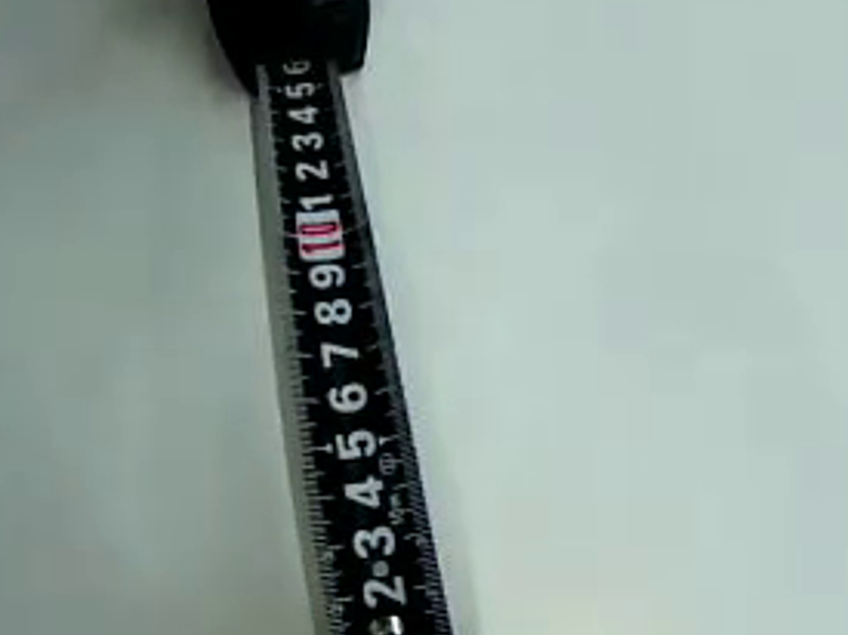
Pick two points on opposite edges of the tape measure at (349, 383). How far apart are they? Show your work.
Real span ≈ 2.3 cm
Edges: (286, 397), (398, 374)
Apparent span = sqrt((398 - 286)^2 + (397 - 374)^2) = 114 px
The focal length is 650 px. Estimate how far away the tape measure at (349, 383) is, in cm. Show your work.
Depth = focal length * real span / apparent span = 650 * 2.3 / 114 = 13.1 cm
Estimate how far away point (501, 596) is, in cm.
13.4
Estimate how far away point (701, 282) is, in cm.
15.7
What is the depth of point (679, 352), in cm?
15.1
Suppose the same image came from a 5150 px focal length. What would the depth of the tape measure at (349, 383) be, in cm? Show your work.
Depth = focal length * real span / apparent span = 5150 * 2.3 / 114 = 103.9 cm
